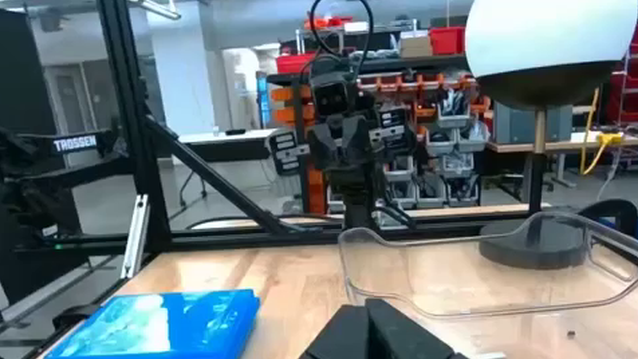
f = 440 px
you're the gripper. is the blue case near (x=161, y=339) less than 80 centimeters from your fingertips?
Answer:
yes
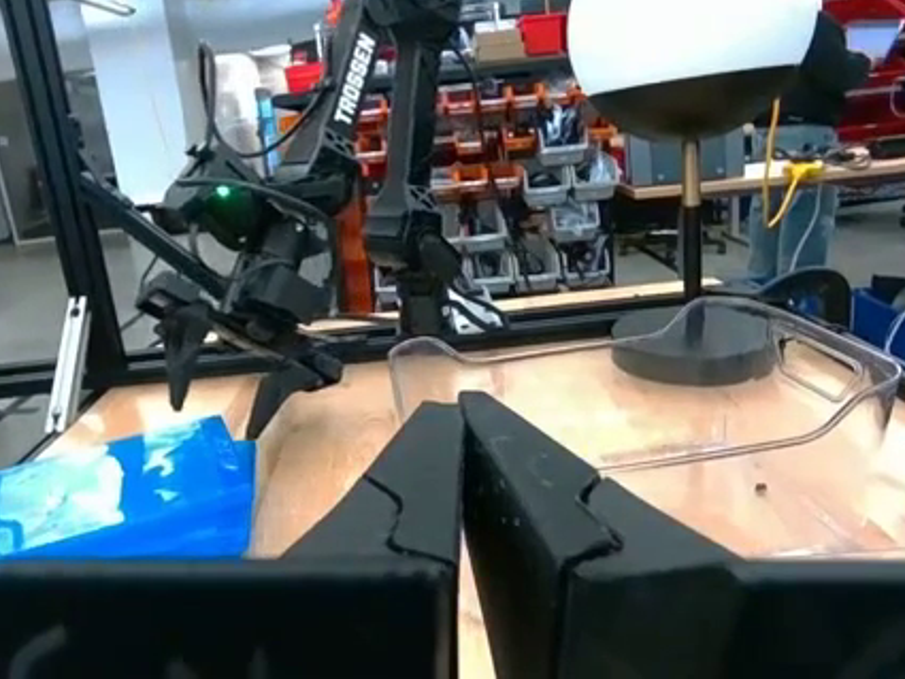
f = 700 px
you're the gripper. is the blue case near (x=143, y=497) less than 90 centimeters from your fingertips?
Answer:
yes
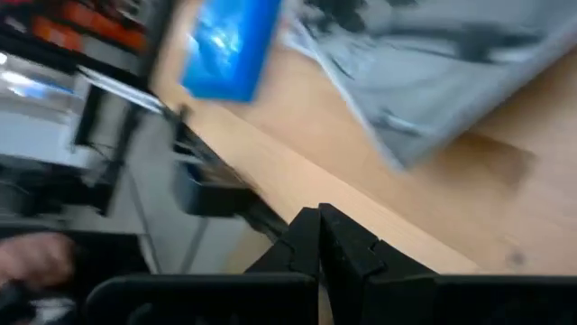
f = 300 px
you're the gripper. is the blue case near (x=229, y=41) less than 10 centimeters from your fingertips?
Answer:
no
